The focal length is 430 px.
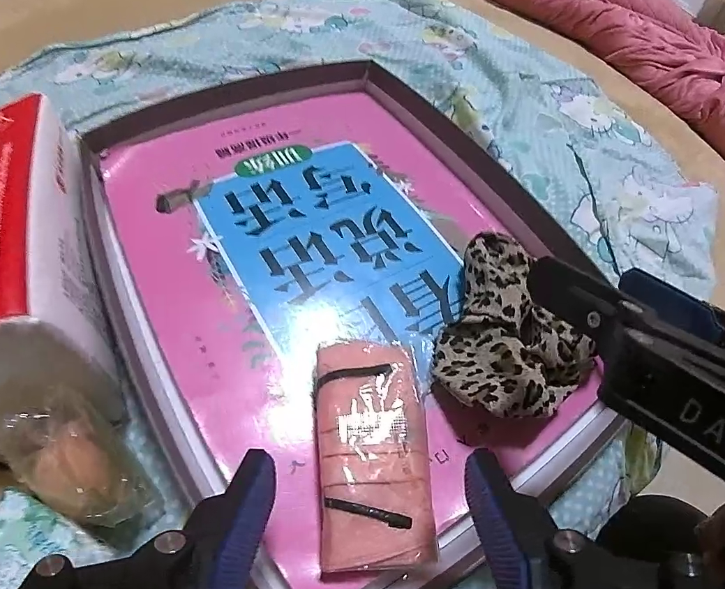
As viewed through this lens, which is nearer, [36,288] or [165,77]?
[36,288]

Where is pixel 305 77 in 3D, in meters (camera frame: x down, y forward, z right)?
(-0.165, 0.292, -0.043)

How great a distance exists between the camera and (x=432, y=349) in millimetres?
201

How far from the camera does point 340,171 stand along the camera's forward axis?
263mm

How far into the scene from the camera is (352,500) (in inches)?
5.45

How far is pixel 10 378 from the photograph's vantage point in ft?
0.346

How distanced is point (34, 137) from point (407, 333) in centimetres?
21.1

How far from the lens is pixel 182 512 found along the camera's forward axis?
5.95 inches

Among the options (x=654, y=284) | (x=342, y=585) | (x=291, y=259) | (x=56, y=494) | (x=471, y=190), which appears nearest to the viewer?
(x=56, y=494)

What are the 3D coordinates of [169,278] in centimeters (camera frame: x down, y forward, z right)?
(-1.0, 20.1, -9.7)

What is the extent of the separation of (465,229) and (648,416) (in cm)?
18.0

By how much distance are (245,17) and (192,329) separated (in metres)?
0.408

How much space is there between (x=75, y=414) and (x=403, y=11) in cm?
56.4

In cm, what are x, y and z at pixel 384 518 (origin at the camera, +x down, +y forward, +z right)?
(7.8, 13.5, 0.7)

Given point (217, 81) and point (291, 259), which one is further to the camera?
point (217, 81)

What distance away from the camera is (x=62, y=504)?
0.109m

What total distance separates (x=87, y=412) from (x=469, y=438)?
15.6cm

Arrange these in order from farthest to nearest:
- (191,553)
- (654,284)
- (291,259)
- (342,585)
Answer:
(291,259), (654,284), (342,585), (191,553)

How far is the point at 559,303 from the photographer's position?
139 mm

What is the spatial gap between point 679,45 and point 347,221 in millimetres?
743

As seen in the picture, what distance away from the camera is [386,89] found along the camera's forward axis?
0.304 metres

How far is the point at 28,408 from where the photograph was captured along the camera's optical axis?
0.113 metres

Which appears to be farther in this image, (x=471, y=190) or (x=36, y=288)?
(x=471, y=190)
